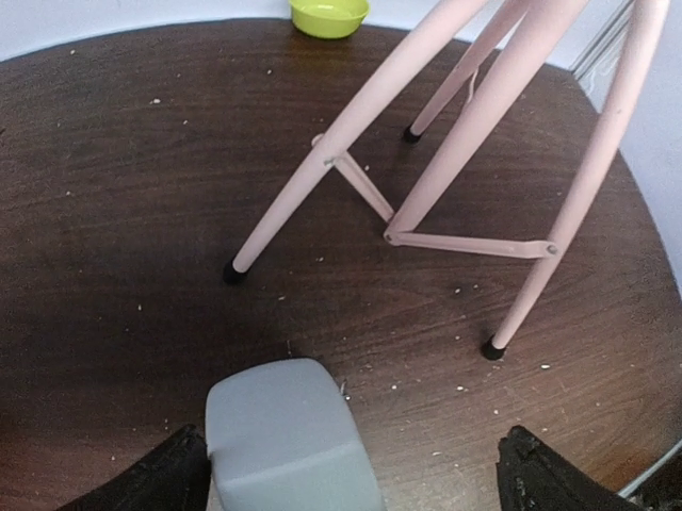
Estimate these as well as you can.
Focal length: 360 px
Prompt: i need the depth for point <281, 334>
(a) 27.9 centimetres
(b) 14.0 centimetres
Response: a

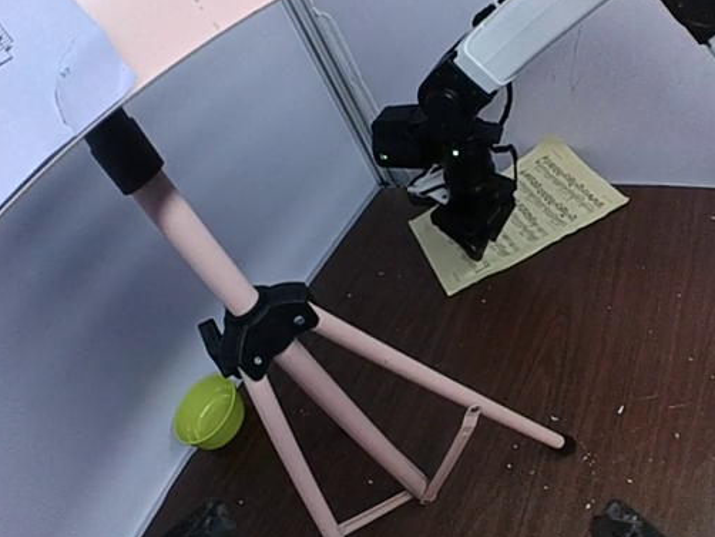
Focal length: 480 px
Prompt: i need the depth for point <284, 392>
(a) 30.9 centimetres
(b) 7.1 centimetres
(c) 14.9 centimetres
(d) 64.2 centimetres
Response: d

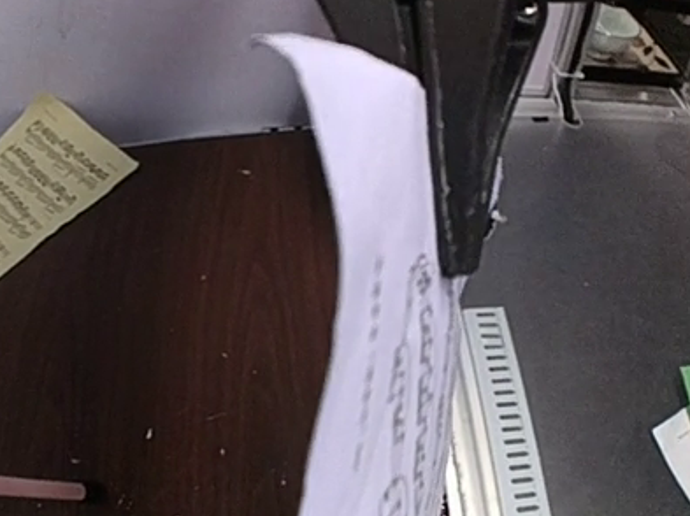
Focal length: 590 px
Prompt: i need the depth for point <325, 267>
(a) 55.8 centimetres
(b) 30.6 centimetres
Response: a

